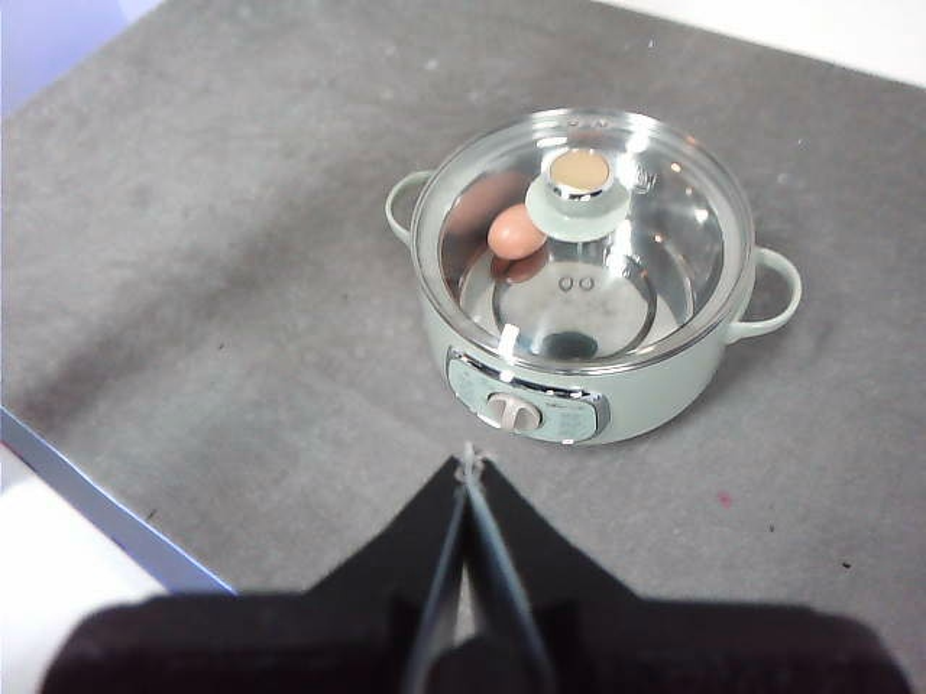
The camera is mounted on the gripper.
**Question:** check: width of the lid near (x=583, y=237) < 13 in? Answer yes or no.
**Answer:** Yes

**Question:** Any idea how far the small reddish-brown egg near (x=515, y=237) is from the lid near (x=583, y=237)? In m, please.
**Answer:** Roughly 0.122 m.

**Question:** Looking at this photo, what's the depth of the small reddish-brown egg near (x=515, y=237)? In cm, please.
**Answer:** Around 53.8 cm.

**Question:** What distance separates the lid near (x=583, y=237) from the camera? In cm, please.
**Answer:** 42.3 cm.

